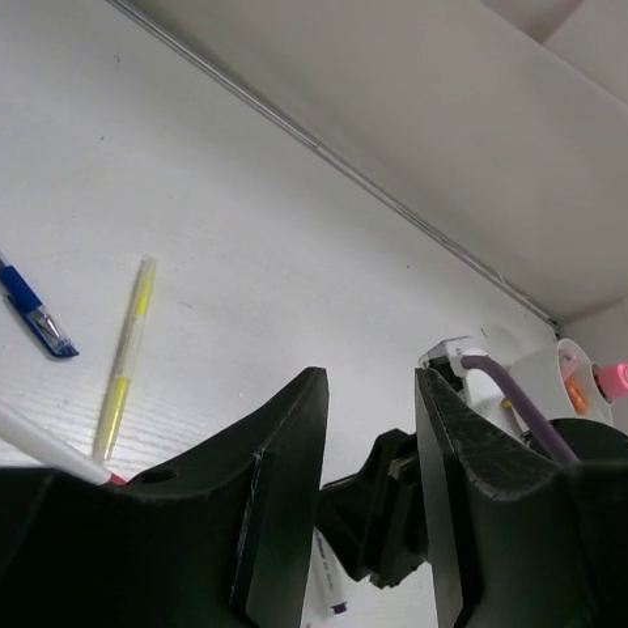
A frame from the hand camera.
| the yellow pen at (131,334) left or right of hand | left |
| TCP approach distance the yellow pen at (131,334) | 0.133 metres |
